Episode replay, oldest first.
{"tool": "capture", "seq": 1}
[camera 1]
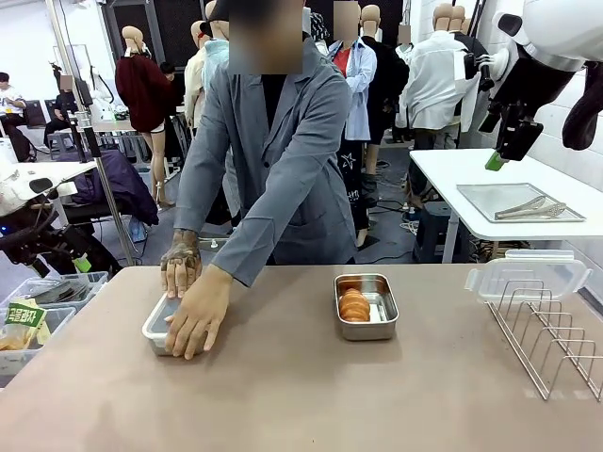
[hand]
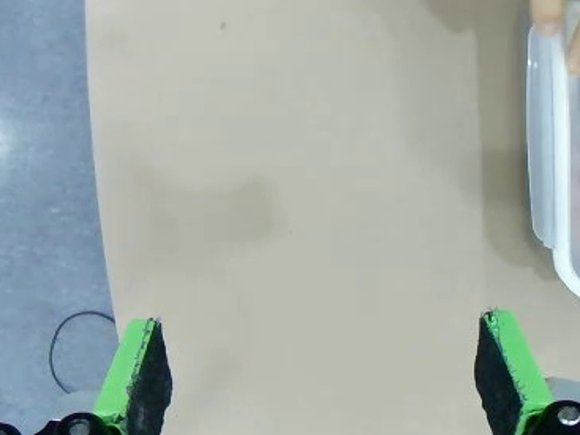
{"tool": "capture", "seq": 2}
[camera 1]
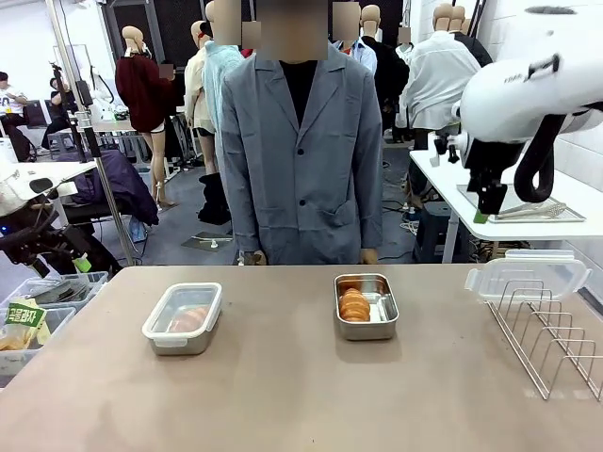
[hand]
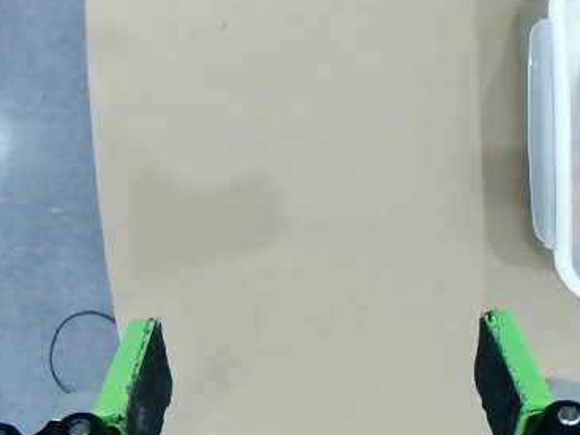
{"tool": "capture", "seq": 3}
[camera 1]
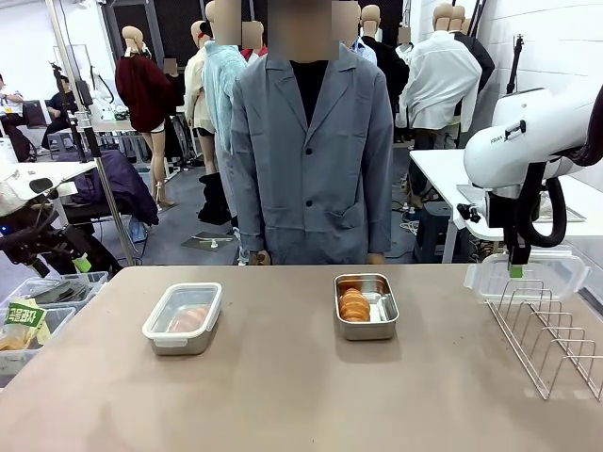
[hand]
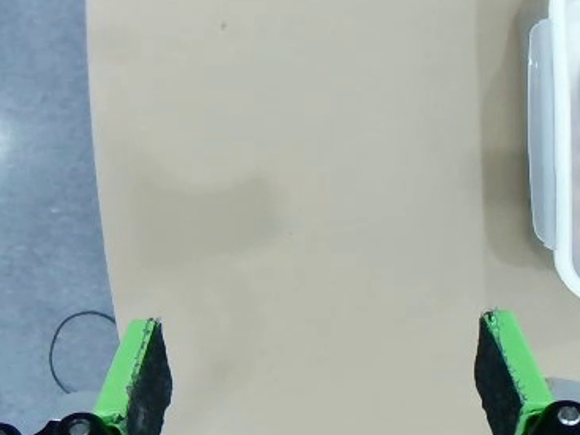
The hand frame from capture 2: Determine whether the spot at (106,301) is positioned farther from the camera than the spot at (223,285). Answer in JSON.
{"answer": true}

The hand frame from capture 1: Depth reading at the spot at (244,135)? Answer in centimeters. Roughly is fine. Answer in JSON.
{"answer_cm": 32}

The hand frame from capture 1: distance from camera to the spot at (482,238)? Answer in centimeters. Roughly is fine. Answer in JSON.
{"answer_cm": 34}

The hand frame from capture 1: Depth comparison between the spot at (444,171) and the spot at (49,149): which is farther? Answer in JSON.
{"answer": "spot at (49,149)"}

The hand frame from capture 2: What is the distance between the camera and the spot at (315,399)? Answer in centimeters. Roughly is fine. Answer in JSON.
{"answer_cm": 36}

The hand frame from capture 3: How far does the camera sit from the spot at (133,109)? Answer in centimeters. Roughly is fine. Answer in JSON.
{"answer_cm": 31}

